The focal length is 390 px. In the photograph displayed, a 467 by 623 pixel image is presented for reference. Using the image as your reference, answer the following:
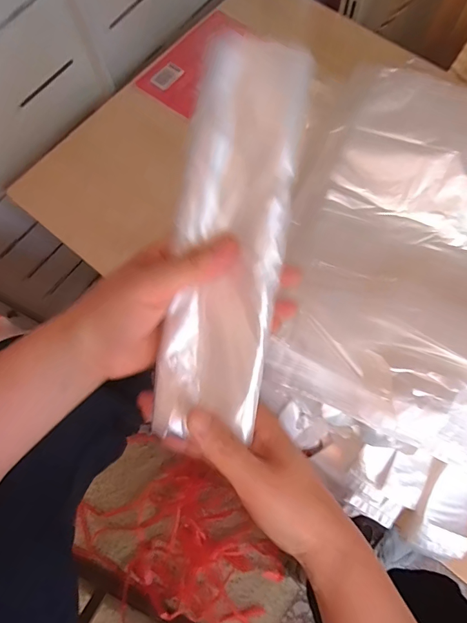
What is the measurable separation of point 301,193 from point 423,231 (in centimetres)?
11.6

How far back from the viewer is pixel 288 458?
246mm

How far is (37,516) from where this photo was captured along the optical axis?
0.463m

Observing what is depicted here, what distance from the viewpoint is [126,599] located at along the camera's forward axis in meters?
0.664

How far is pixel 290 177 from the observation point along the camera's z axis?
0.726 feet

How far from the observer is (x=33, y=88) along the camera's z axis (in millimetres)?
471

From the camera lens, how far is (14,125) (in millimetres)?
479

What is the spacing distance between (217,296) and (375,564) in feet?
0.608

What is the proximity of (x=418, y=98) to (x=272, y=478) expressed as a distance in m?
0.339

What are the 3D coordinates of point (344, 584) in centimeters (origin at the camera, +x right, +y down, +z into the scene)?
(6.5, 16.1, 23.2)

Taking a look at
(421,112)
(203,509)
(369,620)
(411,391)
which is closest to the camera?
(369,620)

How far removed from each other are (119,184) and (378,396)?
529 mm

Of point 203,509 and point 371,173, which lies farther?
point 203,509

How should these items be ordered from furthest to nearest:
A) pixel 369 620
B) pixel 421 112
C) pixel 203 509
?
pixel 203 509 > pixel 421 112 > pixel 369 620

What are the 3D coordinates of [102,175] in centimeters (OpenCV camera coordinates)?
(-20.5, -21.3, 61.4)

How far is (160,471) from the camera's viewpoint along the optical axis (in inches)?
29.71

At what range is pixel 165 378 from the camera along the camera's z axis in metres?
0.254

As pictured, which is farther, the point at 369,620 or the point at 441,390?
the point at 441,390

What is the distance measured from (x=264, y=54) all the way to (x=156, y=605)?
80.3cm

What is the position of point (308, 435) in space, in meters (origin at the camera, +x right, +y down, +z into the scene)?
(0.071, 0.117, 0.371)

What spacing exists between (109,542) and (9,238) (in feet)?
1.803

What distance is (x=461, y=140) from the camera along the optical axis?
339mm

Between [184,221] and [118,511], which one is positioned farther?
[118,511]
